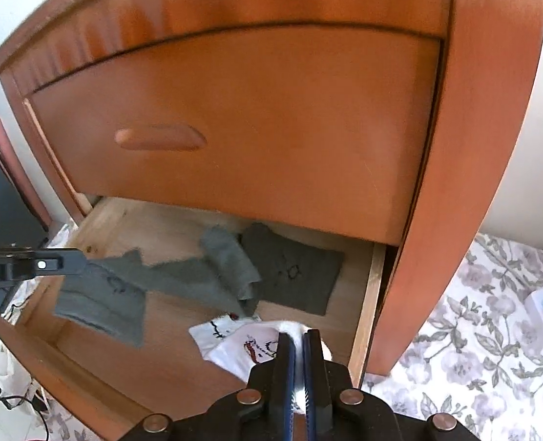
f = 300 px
From the lens, the spot at pixel (506, 421) is about 260 mm away.
The actual distance between the spot at pixel (269, 336) and the orange-brown wooden nightstand located at (480, 158) is close to 137 mm.
The spot at pixel (61, 311) and the white printed underwear located at (236, 344) are 120 mm apart.
Of the two, the spot at pixel (316, 430) and the spot at pixel (269, 336), the one nearest the camera is the spot at pixel (316, 430).
Looking through the camera, the orange-brown wooden nightstand located at (480, 158) is about 124 mm away.
The camera is separated from the white printed underwear located at (236, 344) by 133 mm.
From where the picture was taken, the spot at pixel (61, 311) is about 151 mm away.
Judging by eye, the spot at pixel (344, 260) is 318 mm from the camera.
